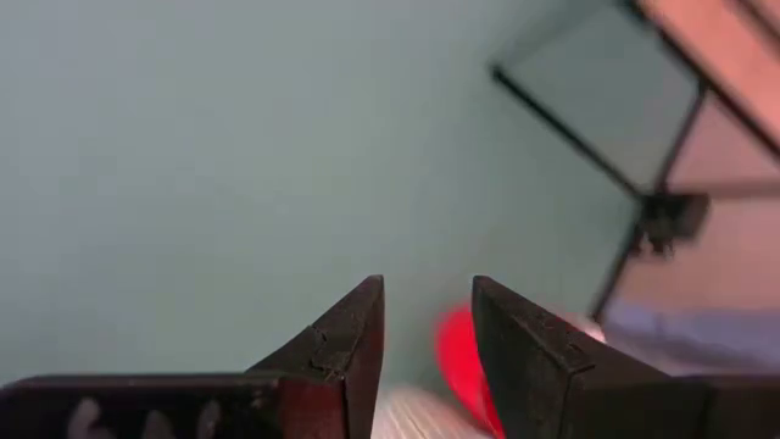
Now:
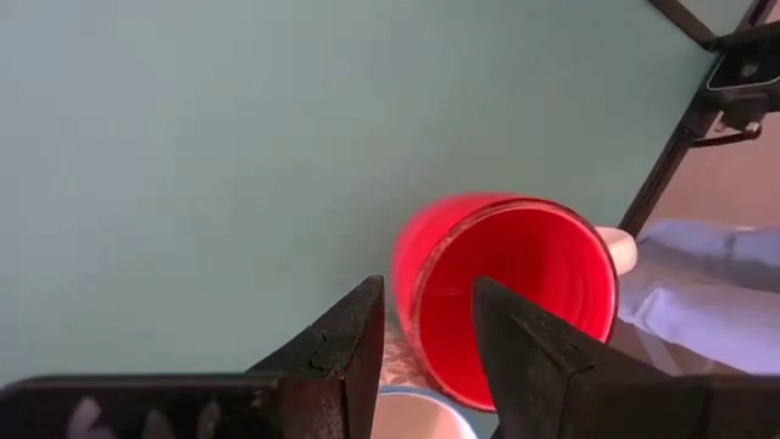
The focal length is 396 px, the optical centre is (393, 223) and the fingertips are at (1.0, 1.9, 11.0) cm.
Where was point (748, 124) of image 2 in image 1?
[665, 246]
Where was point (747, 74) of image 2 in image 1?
[661, 213]
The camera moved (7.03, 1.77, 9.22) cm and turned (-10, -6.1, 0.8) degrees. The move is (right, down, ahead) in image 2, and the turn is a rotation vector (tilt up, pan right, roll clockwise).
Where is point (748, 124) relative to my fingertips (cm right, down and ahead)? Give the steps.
In image 1: (665, 246)
Lens distortion: small
With the camera's turn undone = (665, 246) rotated by (10, 6.1, -0.8) degrees = (734, 171)
Disparity in y = 171 - 124 = 47 px
Pixels from centre = 171 - 223 = -52 px
Depth = (focal length * move down - pixels from centre * move ahead) / disparity = (396 * 1.77 - (-52) * 9.22) / 47 = (700.92 - (-479.44)) / 47 = 1180.36 / 47 = 25.1 cm
Right of the camera ~ 22.8 cm
Down from the camera ~ -6.3 cm
From the fingertips = (right, down, depth) - fingertips = (22.8, -6.3, 25.1) - (1.0, 1.9, 11.0) = (21.8, -8.2, 14.1) cm
Would closing now pinch that exact spot? no
